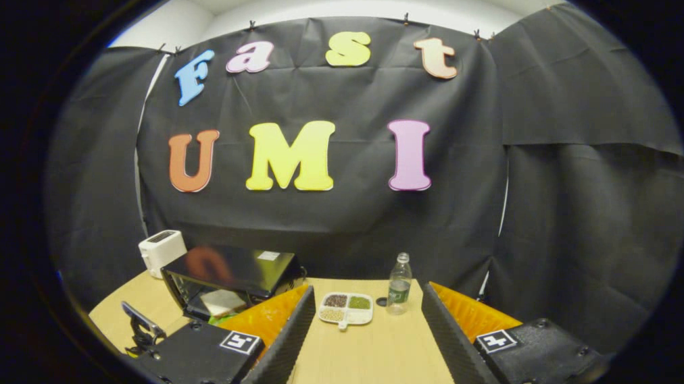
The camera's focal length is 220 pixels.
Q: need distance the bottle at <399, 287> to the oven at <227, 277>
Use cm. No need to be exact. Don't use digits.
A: Forty-three centimetres
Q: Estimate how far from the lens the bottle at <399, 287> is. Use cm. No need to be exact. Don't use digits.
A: Fifty centimetres
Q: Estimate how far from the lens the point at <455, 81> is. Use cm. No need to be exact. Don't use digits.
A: Sixty-nine centimetres
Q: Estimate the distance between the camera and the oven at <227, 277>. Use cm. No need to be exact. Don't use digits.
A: Forty-one centimetres
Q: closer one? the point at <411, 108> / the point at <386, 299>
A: The point at <386, 299>
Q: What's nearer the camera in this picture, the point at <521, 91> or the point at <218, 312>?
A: The point at <218, 312>
